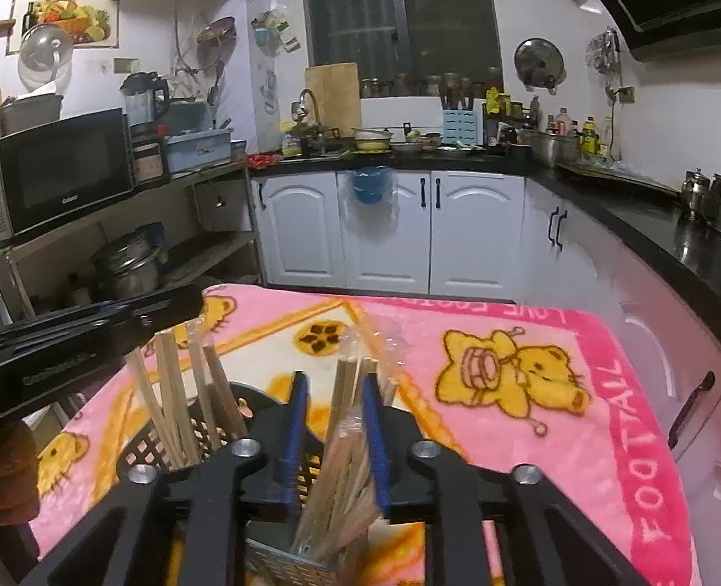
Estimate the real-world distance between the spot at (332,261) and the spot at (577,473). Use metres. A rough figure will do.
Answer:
roughly 1.5 metres
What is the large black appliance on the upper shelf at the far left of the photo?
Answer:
A microwave oven
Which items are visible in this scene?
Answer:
The scene includes a perforated basket, plastic-wrapped wooden sticks, a pink cartoon-bear blanket, a microwave, white cabinets, a dark countertop, a cutting board, a faucet, and various pots, lids and bottles.
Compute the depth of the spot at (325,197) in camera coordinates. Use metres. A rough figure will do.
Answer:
roughly 1.5 metres
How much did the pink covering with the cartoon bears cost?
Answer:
The price of the pink covering cannot be determined from the photo.
